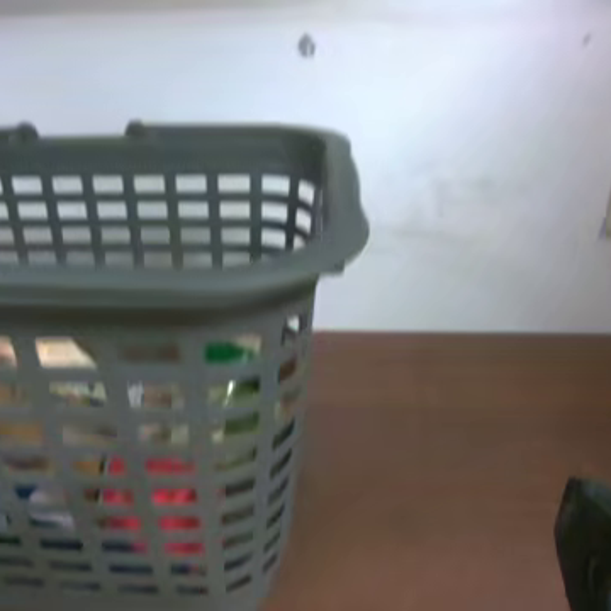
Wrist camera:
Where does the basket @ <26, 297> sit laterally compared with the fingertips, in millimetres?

95 mm to the left

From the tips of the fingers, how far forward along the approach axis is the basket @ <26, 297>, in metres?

approximately 0.119 m

